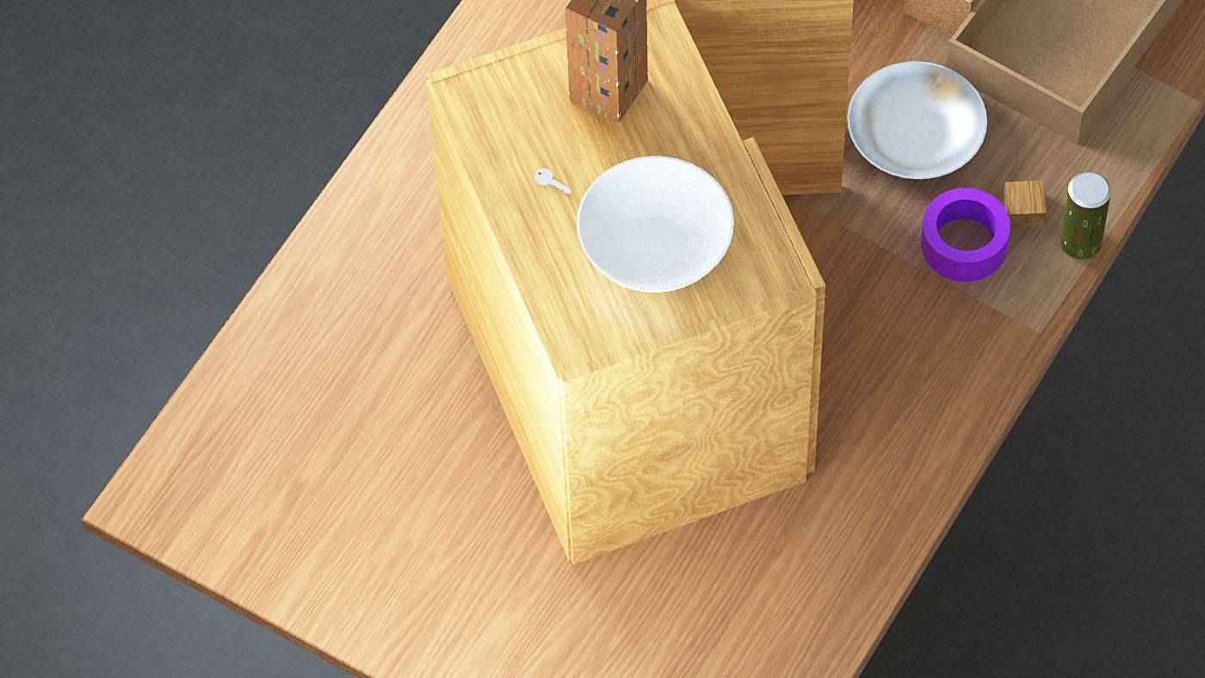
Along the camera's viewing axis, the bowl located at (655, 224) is 446 cm out.
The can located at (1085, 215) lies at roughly 487 cm from the camera.
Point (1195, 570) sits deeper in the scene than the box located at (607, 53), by 123 cm.
